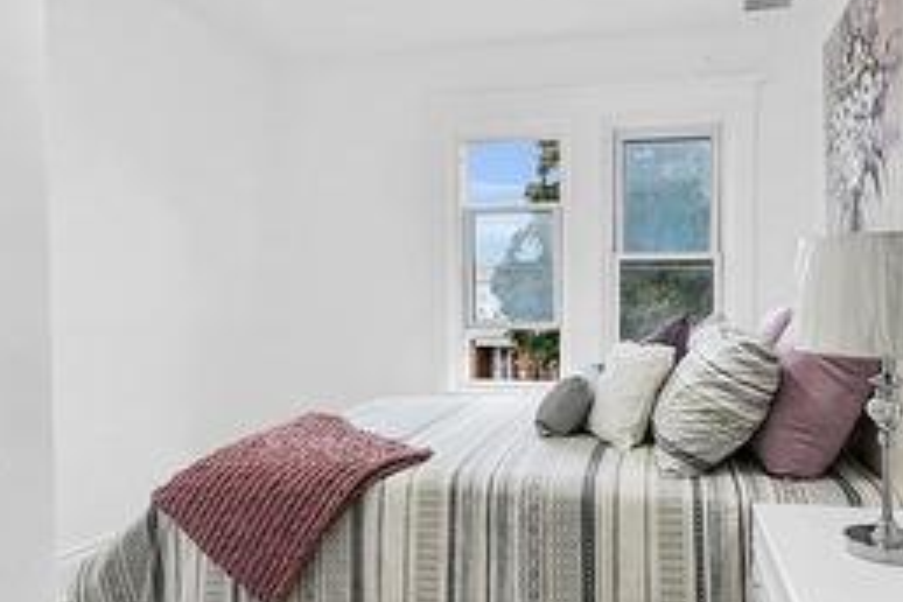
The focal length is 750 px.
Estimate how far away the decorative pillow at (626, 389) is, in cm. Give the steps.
Edges: (648, 342), (607, 443)
Real span ≈ 34.5 cm
Span in the image = sqrt((648 - 607)^2 + (443 - 342)^2) = 109 px
Distance = focal length * real span / span in the image = 750 * 34.5 / 109 = 237.4 cm
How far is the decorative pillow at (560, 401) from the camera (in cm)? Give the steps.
Edges: (565, 376), (565, 437)
Real span ≈ 20.2 cm
Span in the image = 437 - 376 = 61 px
Distance = focal length * real span / span in the image = 750 * 20.2 / 61 = 248.4 cm
